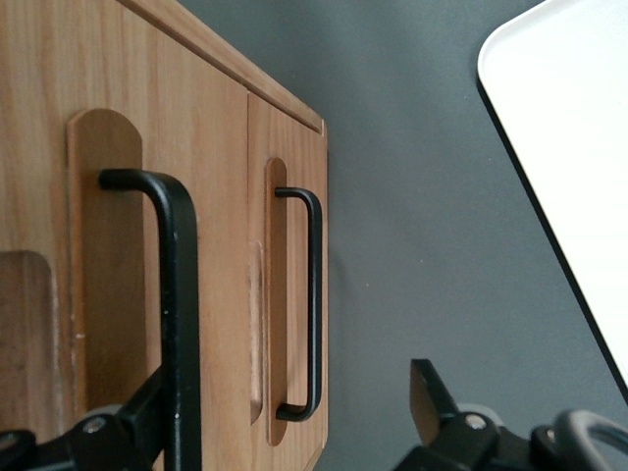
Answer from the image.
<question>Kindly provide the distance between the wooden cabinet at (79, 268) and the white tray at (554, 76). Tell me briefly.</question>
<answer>About 37.6 cm apart.</answer>
